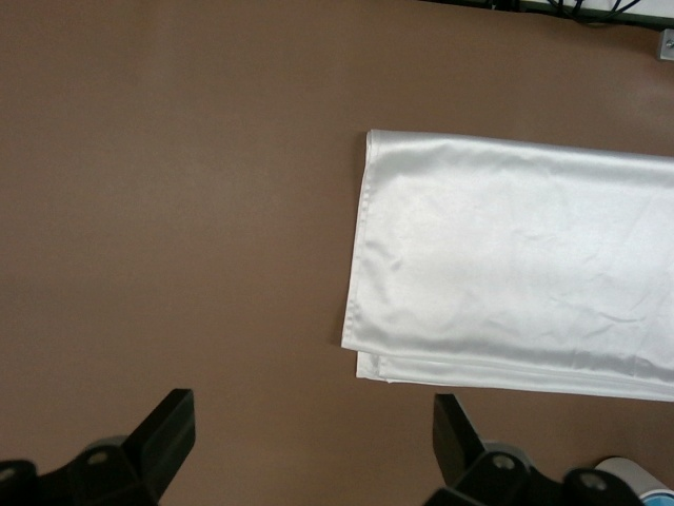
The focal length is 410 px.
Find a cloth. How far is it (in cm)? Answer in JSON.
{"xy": [513, 266], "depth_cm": 58.9}
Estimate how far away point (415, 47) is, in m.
0.568
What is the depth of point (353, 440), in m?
0.607
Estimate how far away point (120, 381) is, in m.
0.593
